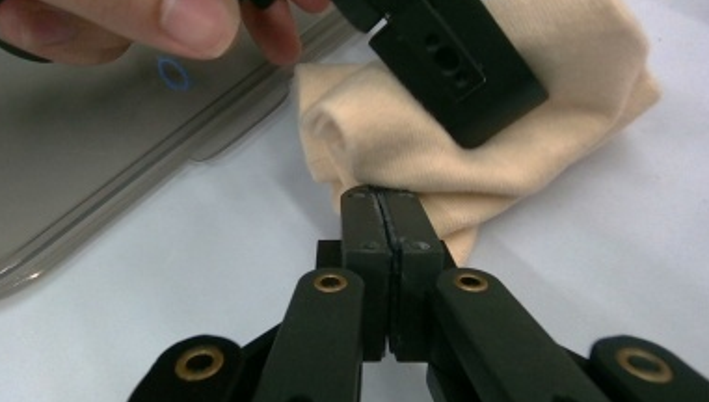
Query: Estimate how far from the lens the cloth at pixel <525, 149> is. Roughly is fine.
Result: 11 centimeters
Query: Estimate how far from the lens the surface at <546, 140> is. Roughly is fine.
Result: 11 centimeters
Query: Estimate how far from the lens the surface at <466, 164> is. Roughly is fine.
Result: 10 centimeters
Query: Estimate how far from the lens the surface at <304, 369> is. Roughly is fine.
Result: 5 centimeters
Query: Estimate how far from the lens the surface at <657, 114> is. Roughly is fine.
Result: 12 centimeters
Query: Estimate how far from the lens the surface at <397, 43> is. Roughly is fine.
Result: 9 centimeters
